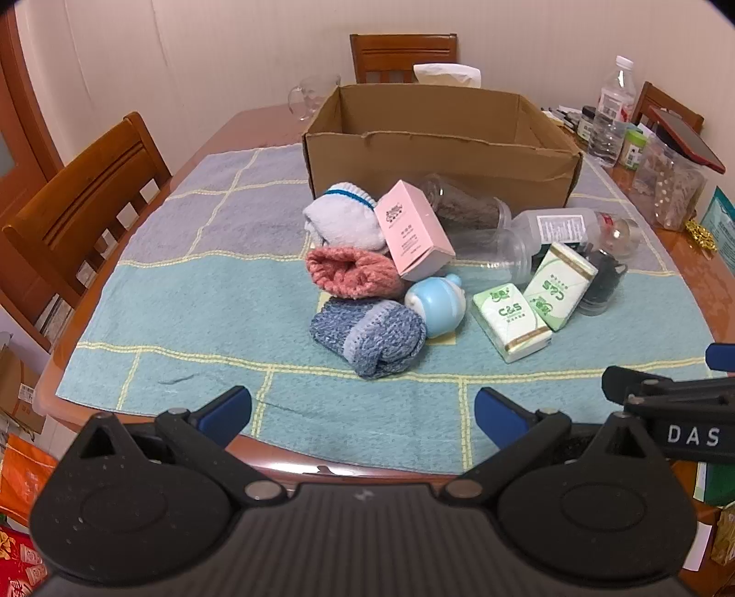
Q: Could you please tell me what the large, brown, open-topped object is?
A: A cardboard box
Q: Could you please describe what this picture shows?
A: A black gripper faces a table with a blue and grey cloth, on which an open cardboard box stands behind a pile of rolled fabrics, clear plastic containers, a pink box and green and white packets.
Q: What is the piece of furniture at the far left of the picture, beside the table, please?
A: A wooden chair
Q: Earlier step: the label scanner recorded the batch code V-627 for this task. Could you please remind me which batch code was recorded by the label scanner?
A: The recorded batch code was V-627.
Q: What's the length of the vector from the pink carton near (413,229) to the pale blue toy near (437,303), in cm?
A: About 5.9 centimetres.
